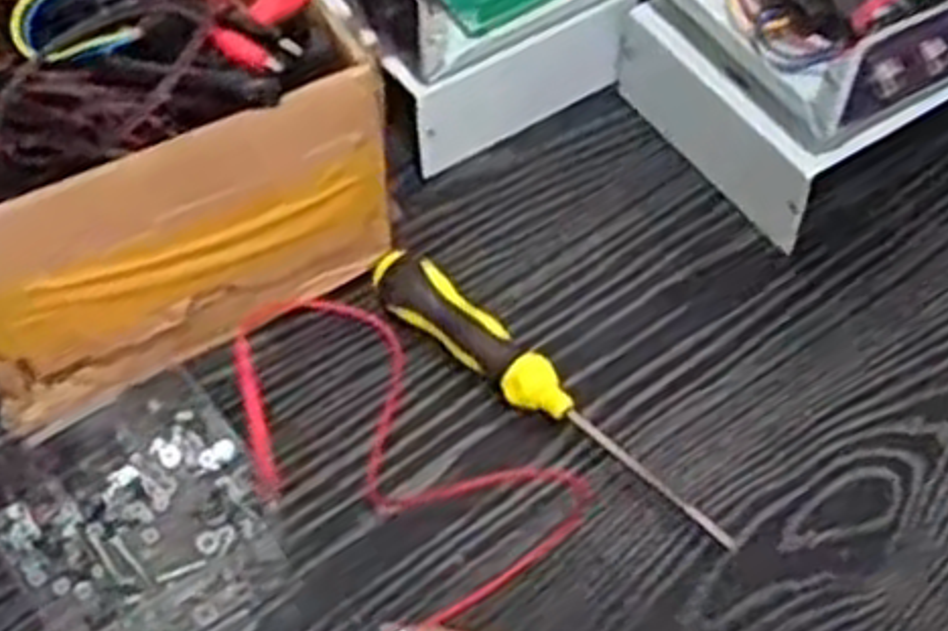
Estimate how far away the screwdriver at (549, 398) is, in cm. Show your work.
Edges: (375, 267), (736, 544)
Physical span across the view ≈ 21.1 cm
Span in the image = √((736 - 375)² + (544 - 267)²) = 455 px
Focal length ≈ 1370 px
Depth = focal length × physical span / span in the image = 1370 × 21.1 / 455 = 63.5 cm
